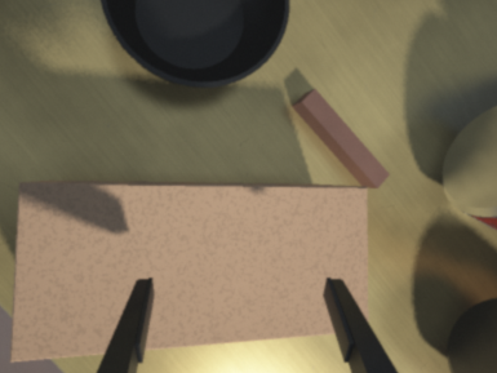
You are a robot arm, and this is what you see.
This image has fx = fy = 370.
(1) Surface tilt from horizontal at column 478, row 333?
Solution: Roughly 90°
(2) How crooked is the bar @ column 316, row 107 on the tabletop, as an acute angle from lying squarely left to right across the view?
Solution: Roughly 46°
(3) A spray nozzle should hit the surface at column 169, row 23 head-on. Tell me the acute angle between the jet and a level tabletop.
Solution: Roughly 90°
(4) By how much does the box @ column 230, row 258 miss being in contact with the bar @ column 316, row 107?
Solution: Roughly 2.6 cm
